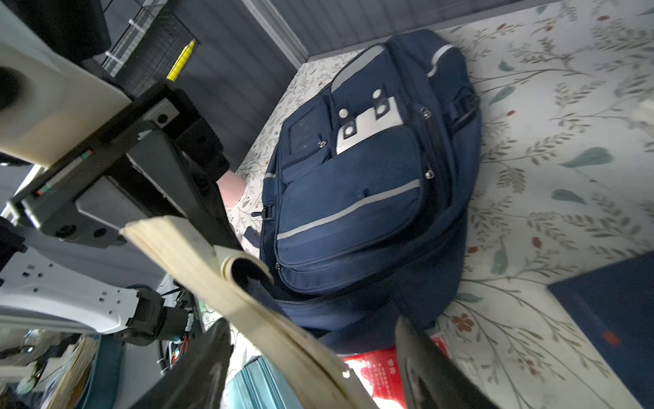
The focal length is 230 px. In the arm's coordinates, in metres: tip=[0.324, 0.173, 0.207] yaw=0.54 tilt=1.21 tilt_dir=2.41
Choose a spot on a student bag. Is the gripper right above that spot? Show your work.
Student bag: at (354, 198)
Going straight down, the gripper lands at: (312, 330)
Gap right in the image ≈ -0.042 m (measured in the arm's xy plane; from this camera angle, the point appears right of the landing spot)
Gap up in the image ≈ 0.167 m
Image right, in the arm's axes = (cos(yaw), sin(yaw)) = (cos(0.54), sin(0.54)) = (0.858, 0.514)
Image up, in the arm's axes = (-sin(yaw), cos(yaw)) = (-0.514, 0.858)
Move = gap right × image right + gap up × image up = -0.042 × (0.858, 0.514) + 0.167 × (-0.514, 0.858) = (-0.122, 0.122) m
New position = tip + move = (0.324, 0.173) + (-0.122, 0.122) = (0.202, 0.295) m
Distance to move = √((-0.122)² + 0.122²) = 0.173 m
Lined up (within 0.02 m)? 0.173 ≥ 0.02, so no
